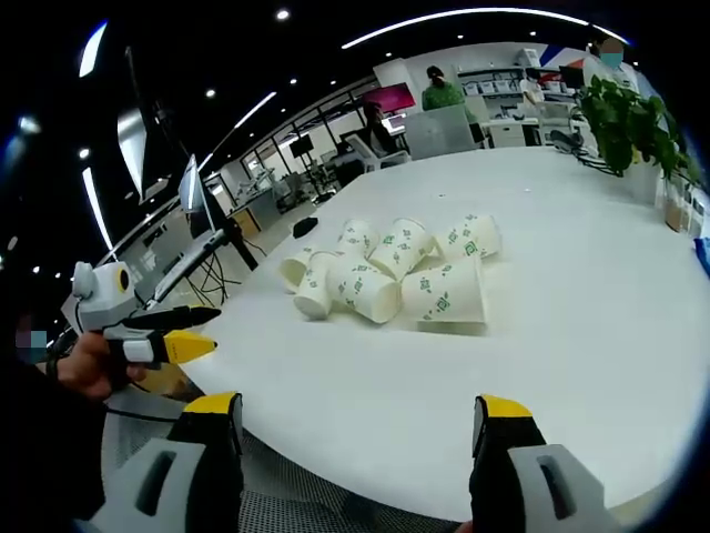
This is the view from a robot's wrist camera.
Figure out the depth difference between the point at (x=338, y=219) and the closer point at (x=419, y=270)
=> 33.9 cm
Distance between the point at (x=442, y=139) and the point at (x=239, y=304) please
=> 148.2 cm
What is the distance between the point at (x=382, y=102) and the point at (x=419, y=270), measured point to point?
=> 281.9 cm
Please compare the point at (x=239, y=304) and the point at (x=443, y=350) and say which is nearer to the camera.
=> the point at (x=443, y=350)
Estimate the distance from the camera to the point at (x=442, y=139).
=> 123.8 cm
Is the point at (x=327, y=132) at a shallower depth than the point at (x=382, y=102)? Write 1 for yes and 0 for no.
=> 0
